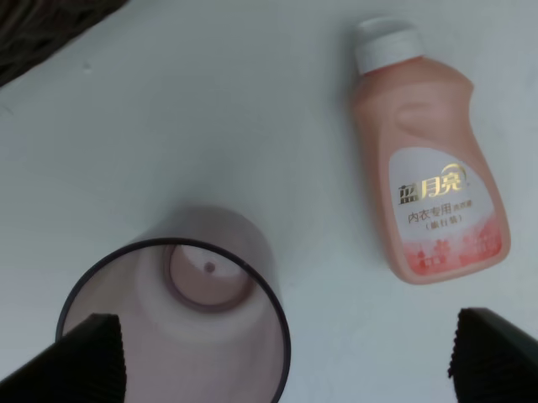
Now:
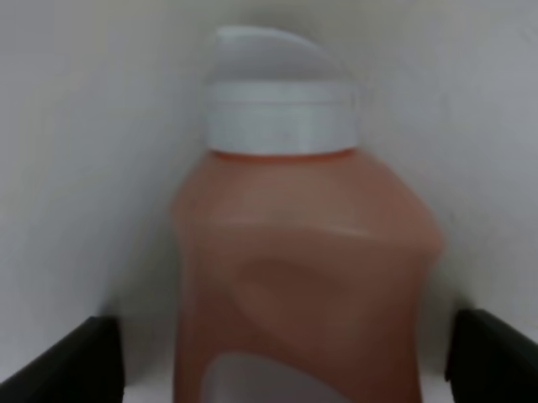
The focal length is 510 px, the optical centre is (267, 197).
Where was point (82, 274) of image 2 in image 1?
[315, 157]
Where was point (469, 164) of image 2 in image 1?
[479, 60]
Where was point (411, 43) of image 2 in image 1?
[438, 14]
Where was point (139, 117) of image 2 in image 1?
[326, 79]
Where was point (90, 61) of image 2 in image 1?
[302, 61]
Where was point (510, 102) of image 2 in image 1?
[490, 28]
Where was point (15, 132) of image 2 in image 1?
[276, 99]
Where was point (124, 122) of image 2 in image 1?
[321, 83]
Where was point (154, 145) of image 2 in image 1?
[335, 90]
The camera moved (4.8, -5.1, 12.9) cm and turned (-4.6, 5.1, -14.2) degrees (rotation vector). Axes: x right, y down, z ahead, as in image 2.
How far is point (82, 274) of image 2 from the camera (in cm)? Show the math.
Same point in image 1: (315, 157)
Lens distortion: small
With the camera's turn undone = (315, 157) rotated by (4.6, -5.1, 14.2) degrees = (284, 124)
Disparity in x = 284 − 82 = 202 px
Pixels from centre = 284 − 267 = 17 px
Depth = (focal length × move right − pixels from centre × move ahead) ÷ disparity = (510 × 4.8 − 17 × 12.9) ÷ 202 = (2448 − 219.3) ÷ 202 = 2228.7 ÷ 202 = 11.0 cm
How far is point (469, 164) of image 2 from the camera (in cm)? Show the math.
Same point in image 1: (479, 60)
Lens distortion: small
With the camera's turn undone = (479, 60) rotated by (4.6, -5.1, 14.2) degrees = (463, 72)
Disparity in y = 72 − 164 = -92 px
Pixels from centre = 72 − 197 = -125 px
Depth = (focal length × move down − pixels from centre × move ahead) ÷ disparity = (510 × (-5.1) − (-125) × 12.9) ÷ (-92) = (-2601 − (-1612.5)) ÷ (-92) = -988.5 ÷ (-92) = 10.7 cm
